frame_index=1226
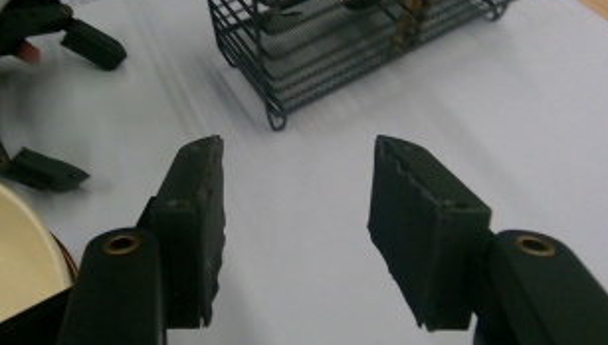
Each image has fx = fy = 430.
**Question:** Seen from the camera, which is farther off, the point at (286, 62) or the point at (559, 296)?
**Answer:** point at (286, 62)

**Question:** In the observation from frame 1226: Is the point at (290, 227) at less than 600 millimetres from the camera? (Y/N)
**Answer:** Y

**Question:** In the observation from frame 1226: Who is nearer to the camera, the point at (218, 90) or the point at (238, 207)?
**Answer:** point at (238, 207)

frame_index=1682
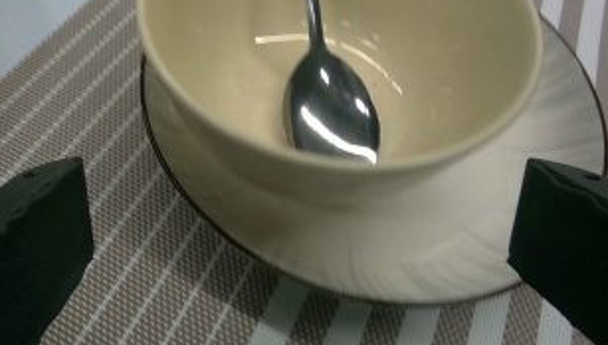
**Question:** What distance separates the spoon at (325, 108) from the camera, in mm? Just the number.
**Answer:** 154

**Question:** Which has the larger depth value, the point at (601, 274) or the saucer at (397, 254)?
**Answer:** saucer at (397, 254)

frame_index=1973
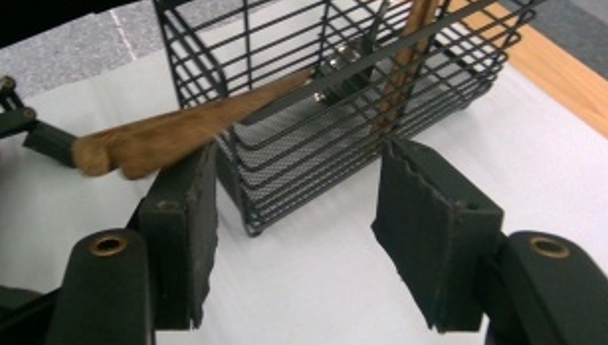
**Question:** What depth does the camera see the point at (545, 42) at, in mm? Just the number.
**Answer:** 420

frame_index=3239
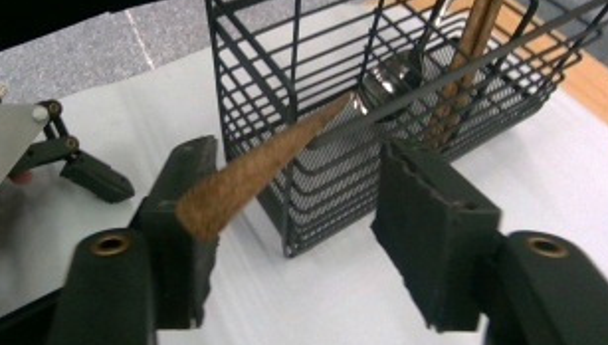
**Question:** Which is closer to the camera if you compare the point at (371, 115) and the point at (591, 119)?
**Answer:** point at (371, 115)

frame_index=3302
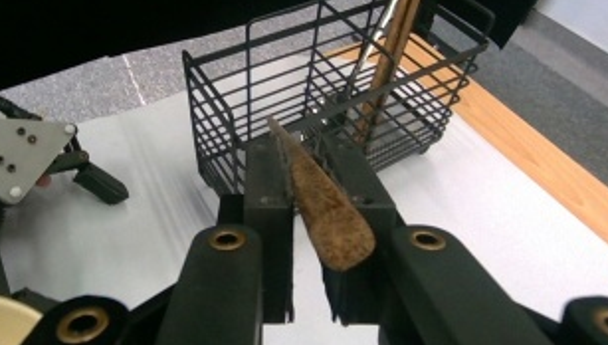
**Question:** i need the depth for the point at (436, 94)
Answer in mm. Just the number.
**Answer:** 475

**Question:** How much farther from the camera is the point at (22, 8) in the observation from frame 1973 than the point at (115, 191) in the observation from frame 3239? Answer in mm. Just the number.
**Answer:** 701

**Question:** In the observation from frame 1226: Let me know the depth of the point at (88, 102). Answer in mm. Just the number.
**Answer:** 283

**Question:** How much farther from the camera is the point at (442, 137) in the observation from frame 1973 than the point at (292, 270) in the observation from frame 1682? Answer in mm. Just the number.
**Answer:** 191

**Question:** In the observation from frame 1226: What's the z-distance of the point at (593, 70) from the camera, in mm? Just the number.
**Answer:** 308

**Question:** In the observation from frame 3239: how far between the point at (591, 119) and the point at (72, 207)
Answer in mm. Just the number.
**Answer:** 374

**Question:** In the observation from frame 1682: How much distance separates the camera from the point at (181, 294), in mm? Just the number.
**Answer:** 151

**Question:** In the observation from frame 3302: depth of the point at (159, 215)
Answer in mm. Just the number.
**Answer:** 342

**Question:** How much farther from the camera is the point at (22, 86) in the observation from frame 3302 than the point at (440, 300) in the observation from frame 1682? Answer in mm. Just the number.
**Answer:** 1156

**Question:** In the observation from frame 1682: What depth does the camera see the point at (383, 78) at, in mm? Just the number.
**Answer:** 190

